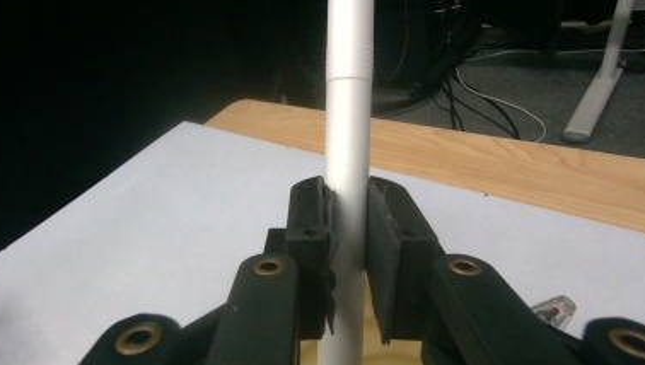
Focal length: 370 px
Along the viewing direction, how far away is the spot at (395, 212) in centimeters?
Its depth is about 8.0 cm.
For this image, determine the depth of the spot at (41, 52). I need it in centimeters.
Its depth is about 44.0 cm.
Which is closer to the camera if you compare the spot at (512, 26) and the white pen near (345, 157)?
Going with the white pen near (345, 157).
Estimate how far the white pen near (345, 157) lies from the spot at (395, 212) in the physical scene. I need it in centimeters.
Around 1.7 cm, point to point.
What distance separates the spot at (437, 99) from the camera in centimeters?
About 159.3 cm from the camera.
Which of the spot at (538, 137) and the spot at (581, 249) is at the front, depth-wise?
That's the spot at (581, 249).
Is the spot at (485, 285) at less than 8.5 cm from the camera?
Yes.
